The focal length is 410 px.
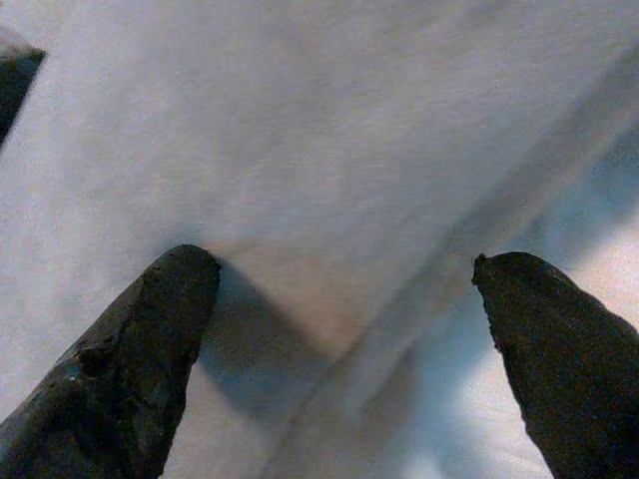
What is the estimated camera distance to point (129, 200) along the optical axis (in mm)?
107

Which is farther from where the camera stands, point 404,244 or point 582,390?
point 404,244

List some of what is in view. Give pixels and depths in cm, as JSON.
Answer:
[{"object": "pillow", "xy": [329, 150], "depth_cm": 8.9}]

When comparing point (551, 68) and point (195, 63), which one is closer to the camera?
point (551, 68)

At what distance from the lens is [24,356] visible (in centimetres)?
11.8

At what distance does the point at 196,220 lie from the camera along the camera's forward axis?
4.00 inches

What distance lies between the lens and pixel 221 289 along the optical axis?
0.332 feet

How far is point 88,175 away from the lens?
11.3 cm

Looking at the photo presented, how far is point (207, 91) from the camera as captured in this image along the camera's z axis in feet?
0.32

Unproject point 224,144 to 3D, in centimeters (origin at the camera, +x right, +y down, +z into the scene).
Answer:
(-2.3, -2.2, 9.7)

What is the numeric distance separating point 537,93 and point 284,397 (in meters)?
0.09

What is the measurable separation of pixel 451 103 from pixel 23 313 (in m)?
0.13

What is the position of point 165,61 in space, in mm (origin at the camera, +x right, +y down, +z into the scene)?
(-39, -44, 100)

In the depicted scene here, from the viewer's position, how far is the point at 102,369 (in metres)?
0.06

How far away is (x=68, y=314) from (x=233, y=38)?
3.47 inches

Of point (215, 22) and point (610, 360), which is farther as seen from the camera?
point (215, 22)

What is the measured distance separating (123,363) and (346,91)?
67 mm

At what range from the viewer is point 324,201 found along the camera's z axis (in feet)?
0.30
